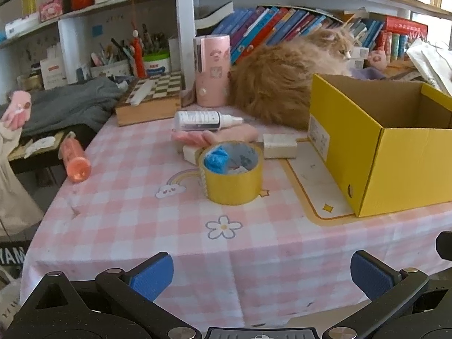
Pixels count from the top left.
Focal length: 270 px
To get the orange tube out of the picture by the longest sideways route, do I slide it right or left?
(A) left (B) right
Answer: B
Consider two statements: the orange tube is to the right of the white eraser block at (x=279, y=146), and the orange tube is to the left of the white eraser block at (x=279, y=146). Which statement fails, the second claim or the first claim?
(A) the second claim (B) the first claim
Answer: B
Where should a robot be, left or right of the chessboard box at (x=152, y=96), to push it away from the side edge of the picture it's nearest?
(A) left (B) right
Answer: A
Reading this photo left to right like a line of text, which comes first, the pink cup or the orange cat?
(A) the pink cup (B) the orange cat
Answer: A
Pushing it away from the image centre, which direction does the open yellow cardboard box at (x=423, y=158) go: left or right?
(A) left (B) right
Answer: B
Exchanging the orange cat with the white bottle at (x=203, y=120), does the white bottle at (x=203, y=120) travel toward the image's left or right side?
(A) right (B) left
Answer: A
